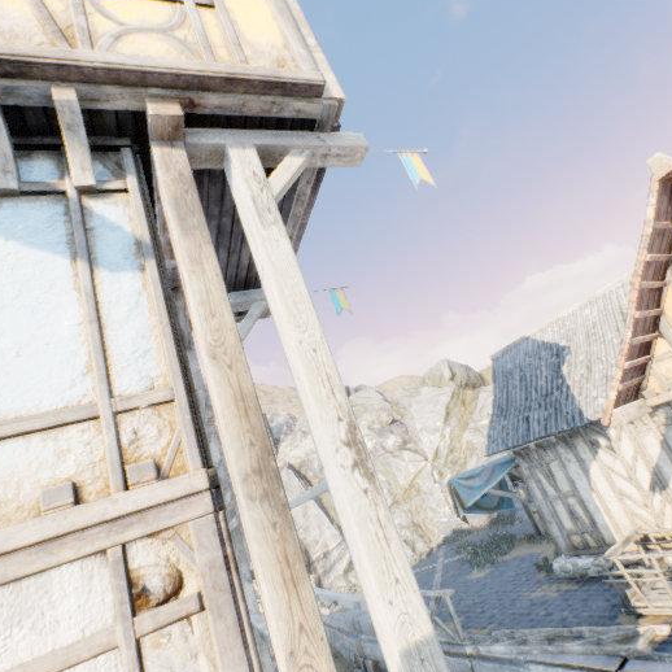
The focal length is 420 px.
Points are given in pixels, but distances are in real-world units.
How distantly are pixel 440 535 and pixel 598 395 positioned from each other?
1553 cm

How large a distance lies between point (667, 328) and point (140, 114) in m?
7.73

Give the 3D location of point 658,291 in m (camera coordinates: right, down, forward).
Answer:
(5.03, -0.69, 6.51)

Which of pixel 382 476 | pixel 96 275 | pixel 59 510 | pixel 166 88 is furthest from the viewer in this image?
pixel 382 476

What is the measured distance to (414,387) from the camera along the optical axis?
41899mm

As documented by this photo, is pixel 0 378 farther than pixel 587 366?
No

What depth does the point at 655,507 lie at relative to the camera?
9168 mm

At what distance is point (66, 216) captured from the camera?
3074 millimetres

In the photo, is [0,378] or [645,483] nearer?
[0,378]

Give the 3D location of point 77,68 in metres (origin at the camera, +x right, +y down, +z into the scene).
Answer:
(-1.84, -1.90, 2.98)

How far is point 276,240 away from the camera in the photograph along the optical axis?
3.32 meters

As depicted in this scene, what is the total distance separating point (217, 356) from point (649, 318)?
6816mm

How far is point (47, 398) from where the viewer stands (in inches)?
97.4

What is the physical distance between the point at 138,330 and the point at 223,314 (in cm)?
59

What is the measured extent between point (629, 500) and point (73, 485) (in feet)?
37.4

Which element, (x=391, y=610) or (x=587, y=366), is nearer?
(x=391, y=610)

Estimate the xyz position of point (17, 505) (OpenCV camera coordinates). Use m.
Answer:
(-1.70, 0.91, 2.20)

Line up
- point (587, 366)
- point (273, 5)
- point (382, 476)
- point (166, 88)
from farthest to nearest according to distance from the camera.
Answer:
point (382, 476) > point (587, 366) > point (273, 5) > point (166, 88)

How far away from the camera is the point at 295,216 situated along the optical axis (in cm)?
509

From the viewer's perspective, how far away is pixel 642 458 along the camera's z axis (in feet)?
30.4

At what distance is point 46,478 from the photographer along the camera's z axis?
229cm

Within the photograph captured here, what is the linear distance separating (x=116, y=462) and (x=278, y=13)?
13.8 feet

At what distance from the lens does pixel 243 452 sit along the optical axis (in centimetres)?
248
